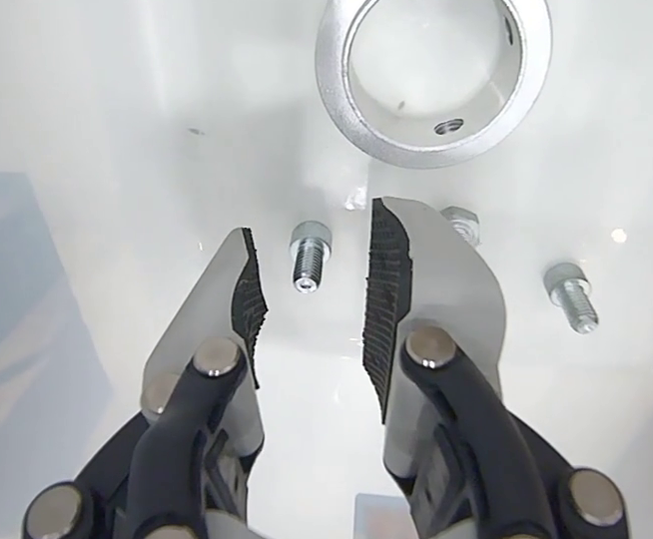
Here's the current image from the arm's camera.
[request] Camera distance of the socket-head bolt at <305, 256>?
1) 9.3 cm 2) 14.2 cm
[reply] 2) 14.2 cm
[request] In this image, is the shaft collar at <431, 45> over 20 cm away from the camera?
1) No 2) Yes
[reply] 1) No
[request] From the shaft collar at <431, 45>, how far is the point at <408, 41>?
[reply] 0.6 cm
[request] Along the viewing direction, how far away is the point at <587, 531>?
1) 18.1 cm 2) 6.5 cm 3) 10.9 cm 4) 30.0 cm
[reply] 2) 6.5 cm
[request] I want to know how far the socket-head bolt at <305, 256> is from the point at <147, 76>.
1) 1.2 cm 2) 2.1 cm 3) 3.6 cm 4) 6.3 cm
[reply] 4) 6.3 cm
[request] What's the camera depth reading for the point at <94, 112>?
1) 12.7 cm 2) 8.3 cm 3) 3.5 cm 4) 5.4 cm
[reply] 1) 12.7 cm
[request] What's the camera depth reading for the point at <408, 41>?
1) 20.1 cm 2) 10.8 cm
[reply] 2) 10.8 cm
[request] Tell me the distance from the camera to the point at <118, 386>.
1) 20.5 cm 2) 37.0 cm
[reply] 1) 20.5 cm
